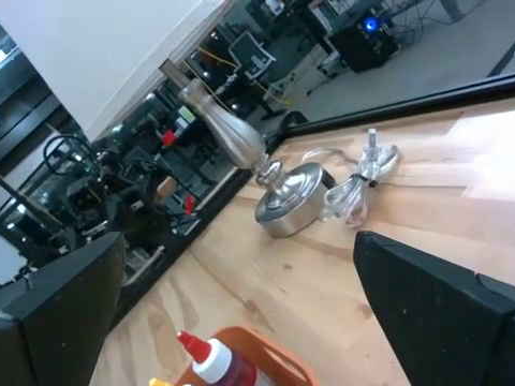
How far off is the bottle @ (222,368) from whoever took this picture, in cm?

24.2

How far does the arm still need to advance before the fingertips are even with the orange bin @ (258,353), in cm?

11.7

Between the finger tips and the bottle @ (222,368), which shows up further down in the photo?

The bottle @ (222,368).

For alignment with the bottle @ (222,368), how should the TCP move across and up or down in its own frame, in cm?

left by 0.6, then down by 14.4

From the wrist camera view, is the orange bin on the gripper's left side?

No.

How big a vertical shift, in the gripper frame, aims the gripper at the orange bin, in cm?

down by 16.1

